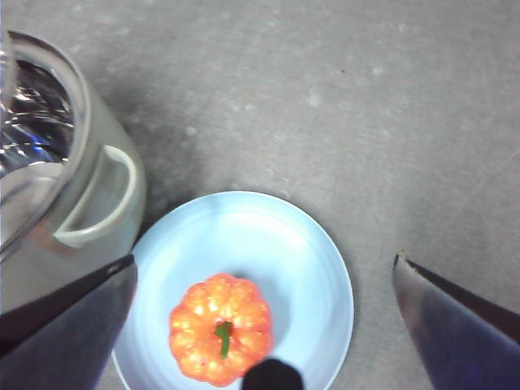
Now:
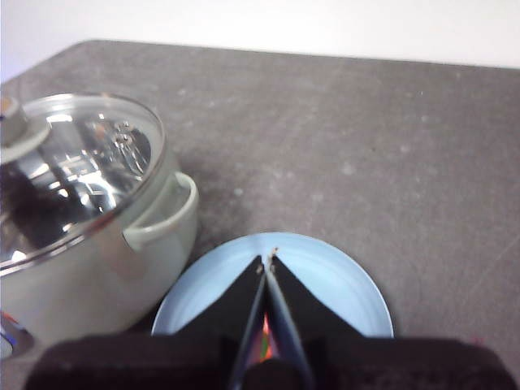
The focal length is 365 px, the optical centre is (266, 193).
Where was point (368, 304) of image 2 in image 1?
[330, 266]
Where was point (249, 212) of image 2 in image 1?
[204, 157]
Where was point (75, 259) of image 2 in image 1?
[4, 278]
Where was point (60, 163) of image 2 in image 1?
out of view
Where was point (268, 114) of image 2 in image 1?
[220, 17]
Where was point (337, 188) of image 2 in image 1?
[302, 124]
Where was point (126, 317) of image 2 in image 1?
hidden
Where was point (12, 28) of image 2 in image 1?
out of view
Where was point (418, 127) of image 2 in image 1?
[394, 40]
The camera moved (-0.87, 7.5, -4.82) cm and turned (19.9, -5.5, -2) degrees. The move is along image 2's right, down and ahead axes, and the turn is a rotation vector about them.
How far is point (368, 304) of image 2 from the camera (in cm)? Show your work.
In image 1: (330, 266)
Lens distortion: small
With the camera's turn undone = (330, 266) rotated by (-19.9, 5.5, 2) degrees = (374, 421)
Disparity in y = 421 - 304 = 117 px
Pixels from centre = 421 - 193 = 228 px
Depth = (focal length · move down - pixels from centre · move ahead) / disparity = (365 · 7.5 - 228 · (-4.82)) / 117 = (2737.5 - (-1098.96)) / 117 = 3836.46 / 117 = 32.8 cm
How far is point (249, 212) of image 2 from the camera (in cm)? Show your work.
In image 1: (204, 157)
Lens distortion: small
With the camera's turn undone = (204, 157) rotated by (-19.9, 5.5, 2) degrees = (238, 284)
Disparity in y = 284 - 212 = 72 px
Pixels from centre = 284 - 193 = 91 px
Depth = (focal length · move down - pixels from centre · move ahead) / disparity = (365 · 7.5 - 91 · (-4.82)) / 72 = (2737.5 - (-438.62)) / 72 = 3176.12 / 72 = 44.1 cm
